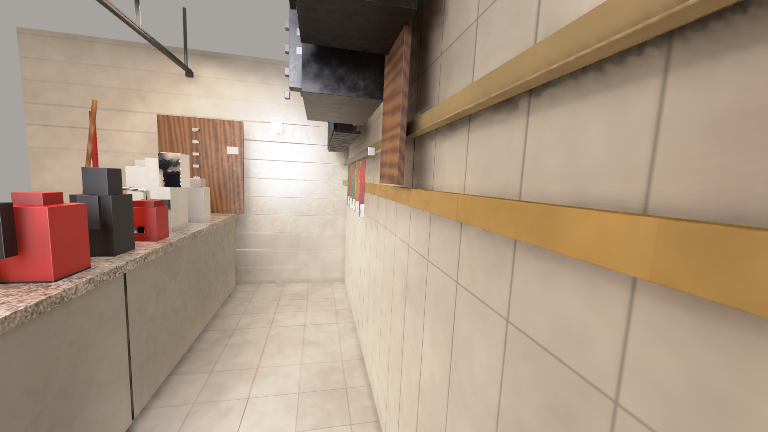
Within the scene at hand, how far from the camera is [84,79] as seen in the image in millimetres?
3113

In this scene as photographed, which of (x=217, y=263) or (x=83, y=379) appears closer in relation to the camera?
(x=83, y=379)

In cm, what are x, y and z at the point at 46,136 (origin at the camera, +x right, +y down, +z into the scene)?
(-351.1, -82.7, 310.5)

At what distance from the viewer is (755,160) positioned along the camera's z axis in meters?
0.257

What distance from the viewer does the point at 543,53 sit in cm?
43.8

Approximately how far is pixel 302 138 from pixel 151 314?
2454mm

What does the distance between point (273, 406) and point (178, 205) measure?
1.655 metres

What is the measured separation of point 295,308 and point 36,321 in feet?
7.123

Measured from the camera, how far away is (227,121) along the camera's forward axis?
3.324 m

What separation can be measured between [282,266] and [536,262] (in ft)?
12.016

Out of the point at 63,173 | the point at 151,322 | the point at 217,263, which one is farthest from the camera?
the point at 63,173

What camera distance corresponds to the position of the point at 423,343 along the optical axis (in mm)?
1035

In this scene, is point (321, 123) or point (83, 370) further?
point (321, 123)

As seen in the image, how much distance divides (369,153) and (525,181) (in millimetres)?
996

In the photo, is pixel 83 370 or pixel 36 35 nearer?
pixel 83 370

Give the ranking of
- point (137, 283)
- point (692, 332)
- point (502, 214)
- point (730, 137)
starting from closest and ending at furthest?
point (730, 137) → point (692, 332) → point (502, 214) → point (137, 283)

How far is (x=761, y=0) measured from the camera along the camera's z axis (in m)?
0.255

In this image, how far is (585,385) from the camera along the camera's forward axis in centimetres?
41.3

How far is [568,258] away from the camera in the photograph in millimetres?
445

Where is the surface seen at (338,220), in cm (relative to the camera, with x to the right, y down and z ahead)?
(-58.9, 5.8, 386.0)

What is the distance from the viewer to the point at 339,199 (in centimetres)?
382.9

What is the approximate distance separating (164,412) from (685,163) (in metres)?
2.387

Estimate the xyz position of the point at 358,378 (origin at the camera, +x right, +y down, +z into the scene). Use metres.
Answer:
(-0.176, 1.120, 2.058)
